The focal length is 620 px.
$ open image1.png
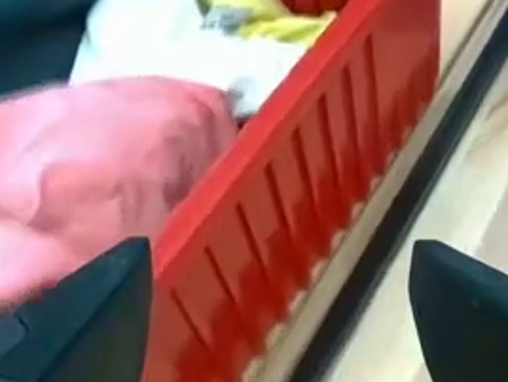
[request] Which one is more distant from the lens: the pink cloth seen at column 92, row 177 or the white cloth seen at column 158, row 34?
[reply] the white cloth
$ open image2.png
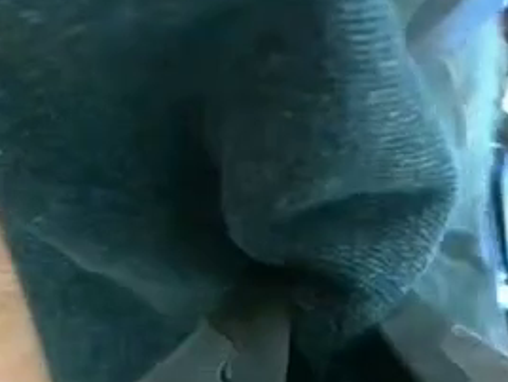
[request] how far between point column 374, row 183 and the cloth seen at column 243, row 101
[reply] The distance is about 0.8 inches.
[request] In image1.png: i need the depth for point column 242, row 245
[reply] Looks like 14.4 inches.
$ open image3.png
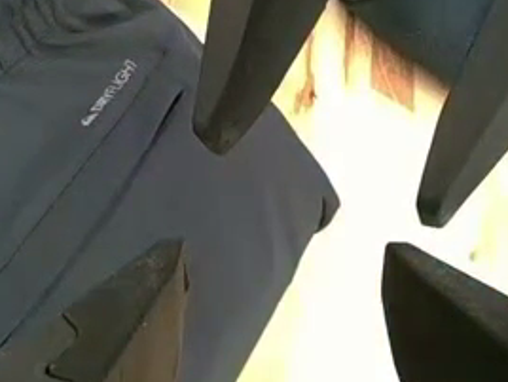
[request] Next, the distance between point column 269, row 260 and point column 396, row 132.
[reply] About 8.0 inches apart.
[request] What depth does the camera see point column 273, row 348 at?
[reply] Roughly 12.6 inches from the viewpoint.
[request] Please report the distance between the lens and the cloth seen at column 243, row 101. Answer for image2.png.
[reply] 3.3 inches or so.
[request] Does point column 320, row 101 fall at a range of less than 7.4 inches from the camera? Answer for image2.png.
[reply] yes
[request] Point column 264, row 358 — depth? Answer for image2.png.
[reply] That's 2.6 inches.
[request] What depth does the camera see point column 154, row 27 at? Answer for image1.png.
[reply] It's about 20.8 inches away.
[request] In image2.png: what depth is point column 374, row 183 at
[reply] Depth: 3.4 inches.
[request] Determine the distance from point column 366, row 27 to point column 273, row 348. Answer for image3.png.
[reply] I'd say 10.7 inches.
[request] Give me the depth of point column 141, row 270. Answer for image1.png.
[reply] The depth is 3.7 inches.
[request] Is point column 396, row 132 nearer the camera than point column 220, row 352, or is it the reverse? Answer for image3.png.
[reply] Point column 220, row 352 sits closer.
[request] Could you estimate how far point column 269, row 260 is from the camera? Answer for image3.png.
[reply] 11.1 inches.
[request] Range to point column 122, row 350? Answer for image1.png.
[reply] Looks like 3.3 inches.
